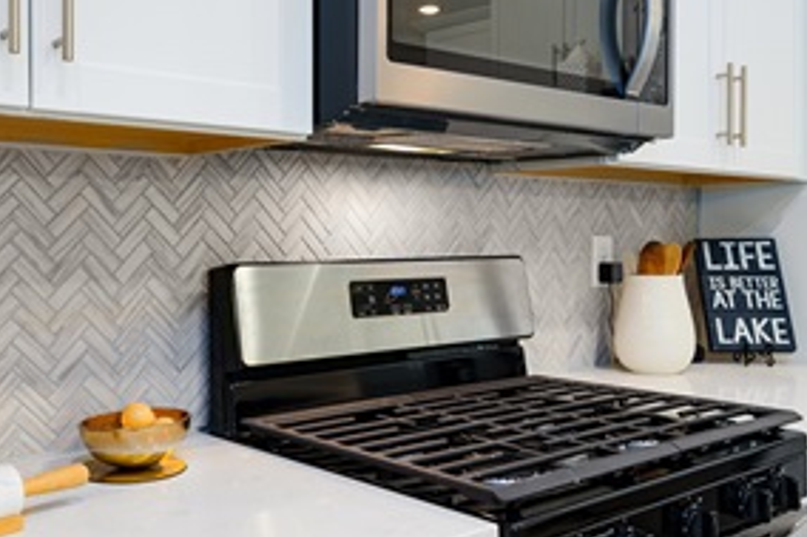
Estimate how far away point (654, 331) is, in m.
1.974
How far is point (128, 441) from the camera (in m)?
1.159
